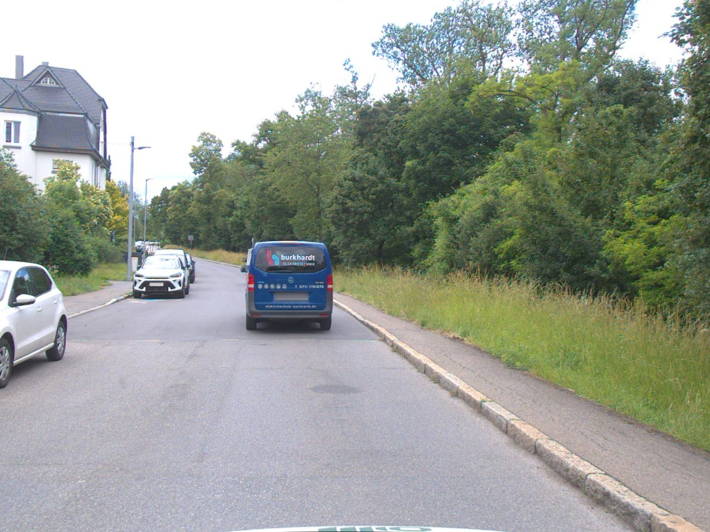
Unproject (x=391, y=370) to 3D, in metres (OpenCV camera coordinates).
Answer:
(0.52, 1.43, 10.30)

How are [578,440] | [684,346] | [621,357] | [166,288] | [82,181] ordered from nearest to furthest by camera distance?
[578,440]
[684,346]
[621,357]
[166,288]
[82,181]

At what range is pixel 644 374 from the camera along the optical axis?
9.32 m

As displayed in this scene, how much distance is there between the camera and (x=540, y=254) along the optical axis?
61.6ft

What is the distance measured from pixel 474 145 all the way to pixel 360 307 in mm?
18695

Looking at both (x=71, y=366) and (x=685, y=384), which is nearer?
(x=685, y=384)

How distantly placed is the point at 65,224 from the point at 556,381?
27455 mm

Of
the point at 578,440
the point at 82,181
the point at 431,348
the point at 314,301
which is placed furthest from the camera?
the point at 82,181

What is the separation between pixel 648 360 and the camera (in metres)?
8.81

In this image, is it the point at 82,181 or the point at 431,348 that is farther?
the point at 82,181

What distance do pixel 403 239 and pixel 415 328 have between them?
26.2 meters

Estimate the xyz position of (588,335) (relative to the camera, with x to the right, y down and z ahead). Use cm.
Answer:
(388, 110, 1202)

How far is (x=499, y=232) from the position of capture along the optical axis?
2168cm

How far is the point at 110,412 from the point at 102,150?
228ft

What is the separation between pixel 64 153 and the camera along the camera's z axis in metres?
58.3

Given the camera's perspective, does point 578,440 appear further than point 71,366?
No

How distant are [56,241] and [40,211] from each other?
554cm

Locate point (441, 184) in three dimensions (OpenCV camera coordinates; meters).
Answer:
(4.53, -4.11, 37.80)

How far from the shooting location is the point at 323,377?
9436 mm

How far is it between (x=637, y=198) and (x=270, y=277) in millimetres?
8931

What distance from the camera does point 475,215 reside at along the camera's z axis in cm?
2280

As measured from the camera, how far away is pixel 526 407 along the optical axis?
7.17 meters

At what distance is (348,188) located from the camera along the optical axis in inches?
1604
